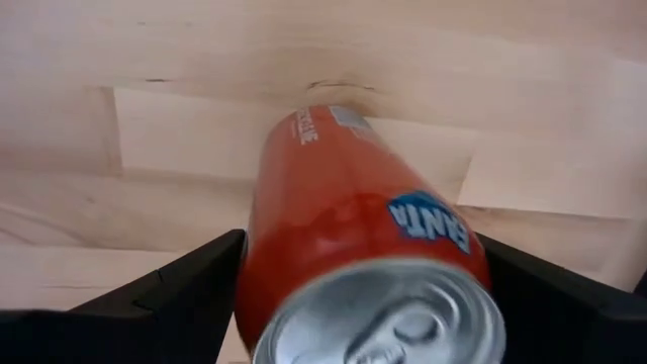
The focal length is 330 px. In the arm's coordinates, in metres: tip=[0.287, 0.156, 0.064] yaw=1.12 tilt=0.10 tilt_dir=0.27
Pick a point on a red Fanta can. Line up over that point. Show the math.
Red Fanta can: pixel (353, 211)
Where the gripper would land: (352, 240)
Offset right in the image ≈ -0.005 m
Offset up in the image ≈ 0.027 m
Image right, in the arm's axes = (cos(yaw), sin(yaw)) = (cos(1.12), sin(1.12)) = (0.436, 0.900)
Image up, in the arm's axes = (-sin(yaw), cos(yaw)) = (-0.900, 0.436)
Move = offset right × image right + offset up × image up = -0.005 × (0.436, 0.900) + 0.027 × (-0.900, 0.436) = (-0.026, 0.007) m
Goal = tip + move = (0.287, 0.156) + (-0.026, 0.007) = (0.261, 0.163) m
Distance to move = √((-0.026)² + 0.007²) = 0.027 m
Lined up before the move (within 0.02 m)? 0.027 ≥ 0.02, so no
